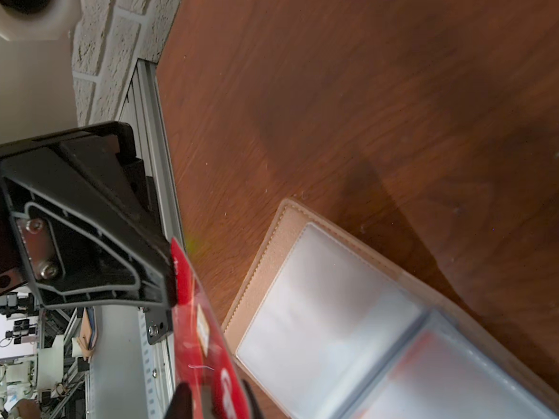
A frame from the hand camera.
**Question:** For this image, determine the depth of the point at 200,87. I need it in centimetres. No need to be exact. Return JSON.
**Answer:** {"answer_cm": 33}

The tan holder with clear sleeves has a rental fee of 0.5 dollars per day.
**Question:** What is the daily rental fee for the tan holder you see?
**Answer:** 0.5 dollars per day.

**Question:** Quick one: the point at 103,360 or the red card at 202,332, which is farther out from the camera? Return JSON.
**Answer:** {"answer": "point at 103,360"}

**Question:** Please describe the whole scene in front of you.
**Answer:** A brown wood-grain surface fills much of the view, with an open tan holder with stitched edges and clear sleeves lying on it. A black gripper part reaches in from the left, with a glossy red item at its tip. Behind it are a metal rail, a white brick-patterned wall and some cluttered equipment.

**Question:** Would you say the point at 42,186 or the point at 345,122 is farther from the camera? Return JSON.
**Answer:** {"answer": "point at 345,122"}

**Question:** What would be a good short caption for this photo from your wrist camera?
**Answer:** A black gripper with a glossy red item at its tip beside an open tan holder with clear sleeves on a brown wooden surface.

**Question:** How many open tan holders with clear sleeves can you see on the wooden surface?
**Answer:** Just one.

